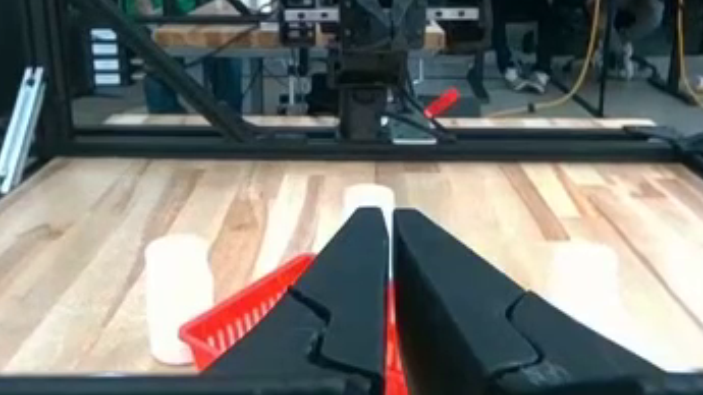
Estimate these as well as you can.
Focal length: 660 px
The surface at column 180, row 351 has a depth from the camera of forty-one centimetres.
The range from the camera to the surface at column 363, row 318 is seven centimetres.
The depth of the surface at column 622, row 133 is eighty-one centimetres.
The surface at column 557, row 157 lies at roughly seventy-seven centimetres from the camera.
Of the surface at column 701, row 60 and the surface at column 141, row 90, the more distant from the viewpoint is the surface at column 701, row 60.
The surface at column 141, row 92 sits one hundred eighty-eight centimetres from the camera.
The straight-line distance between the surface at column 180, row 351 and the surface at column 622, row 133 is sixty-two centimetres.
